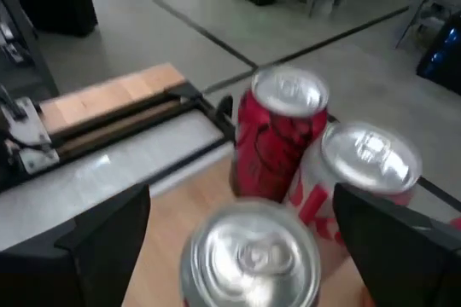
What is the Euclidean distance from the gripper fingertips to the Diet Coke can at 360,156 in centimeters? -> ~8.9 cm.
